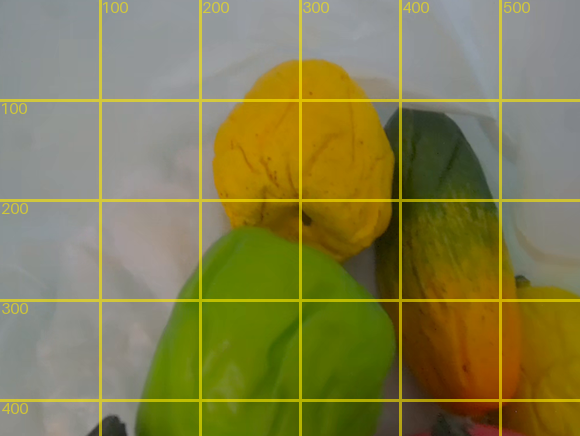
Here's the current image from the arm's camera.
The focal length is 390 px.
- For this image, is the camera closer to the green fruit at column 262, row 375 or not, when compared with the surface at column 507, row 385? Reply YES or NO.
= YES
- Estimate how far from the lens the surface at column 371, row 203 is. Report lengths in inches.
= 5.3
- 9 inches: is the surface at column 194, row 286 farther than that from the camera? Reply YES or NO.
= NO
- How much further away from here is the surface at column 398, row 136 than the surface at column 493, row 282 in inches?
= 0.9
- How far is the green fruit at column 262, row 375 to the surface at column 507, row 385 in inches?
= 3.3
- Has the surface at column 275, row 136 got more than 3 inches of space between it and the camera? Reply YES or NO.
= YES
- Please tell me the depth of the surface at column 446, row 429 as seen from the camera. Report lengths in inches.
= 3.5
